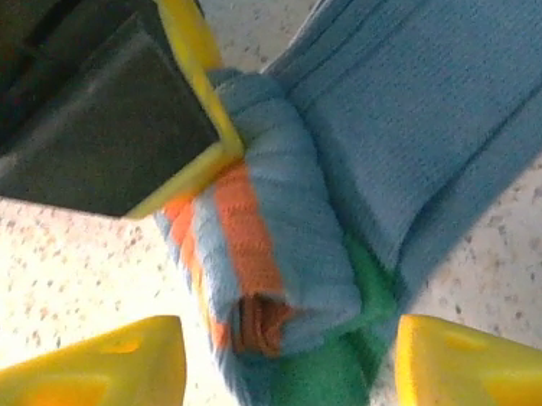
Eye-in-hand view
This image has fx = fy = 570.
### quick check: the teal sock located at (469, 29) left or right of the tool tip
Right.

